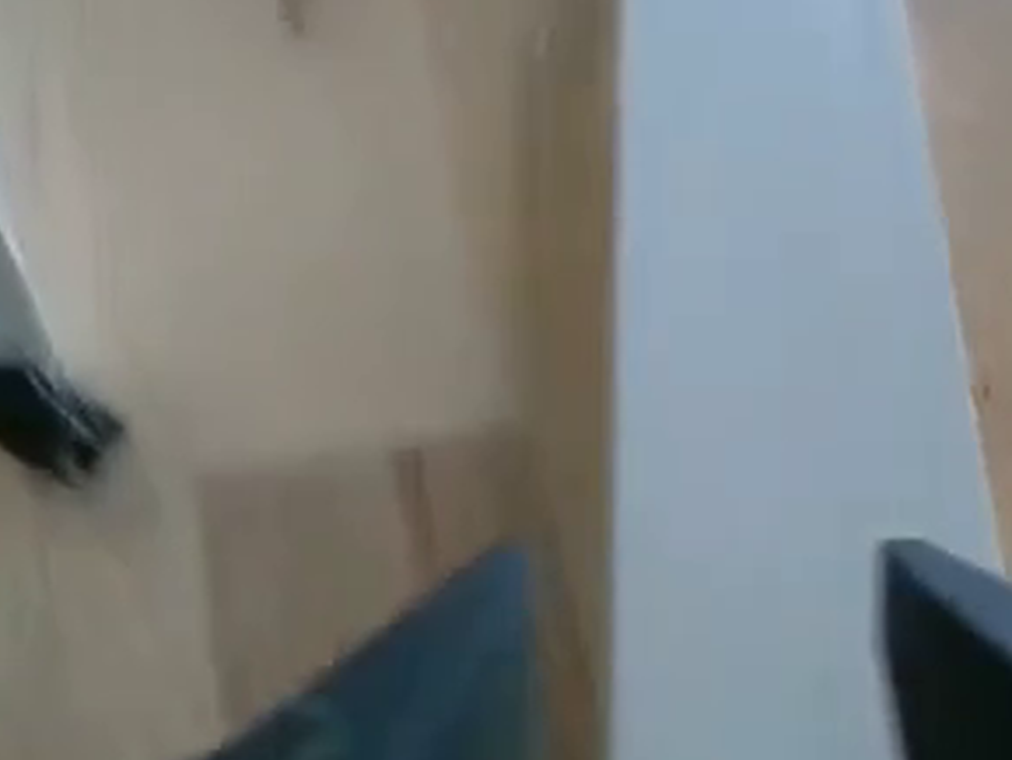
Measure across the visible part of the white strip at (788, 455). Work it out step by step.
Real size ≈ 5.3 cm
Edge pixels: (611, 455), (982, 455)
Size in the image = 982 - 611 = 371 px
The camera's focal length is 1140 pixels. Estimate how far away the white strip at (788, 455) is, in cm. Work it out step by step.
Distance = focal length × real size / size in the image = 1140 × 5.3 / 371 = 16.3 cm
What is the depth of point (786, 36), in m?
0.202
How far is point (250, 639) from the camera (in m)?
0.140
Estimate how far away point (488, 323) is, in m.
0.168
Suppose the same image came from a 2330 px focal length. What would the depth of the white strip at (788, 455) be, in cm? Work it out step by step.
Distance = focal length × real size / size in the image = 2330 × 5.3 / 371 = 33.3 cm
